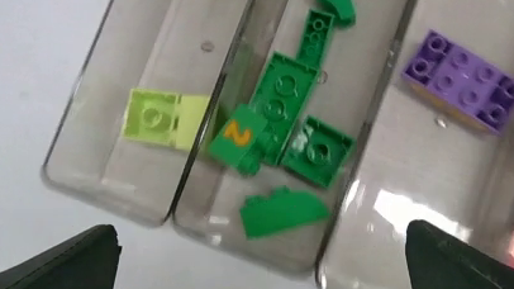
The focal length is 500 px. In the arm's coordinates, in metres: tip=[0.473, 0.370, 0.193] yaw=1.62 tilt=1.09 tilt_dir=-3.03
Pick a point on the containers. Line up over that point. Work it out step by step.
Containers: at (239, 53)
Where the gripper would land: (306, 254)
Offset right in the image ≈ -0.028 m
Offset up in the image ≈ 0.104 m
Image right, in the arm's axes = (cos(yaw), sin(yaw)) = (cos(1.62), sin(1.62)) = (-0.049, 0.999)
Image up, in the arm's axes = (-sin(yaw), cos(yaw)) = (-0.999, -0.049)
Move = offset right × image right + offset up × image up = -0.028 × (-0.049, 0.999) + 0.104 × (-0.999, -0.049) = (-0.103, -0.033) m
Goal = tip + move = (0.473, 0.370) + (-0.103, -0.033) = (0.370, 0.337) m
Length of the move = √((-0.103)² + (-0.033)²) = 0.108 m
Lined up already (within 0.02 m)? 0.108 ≥ 0.02, so no
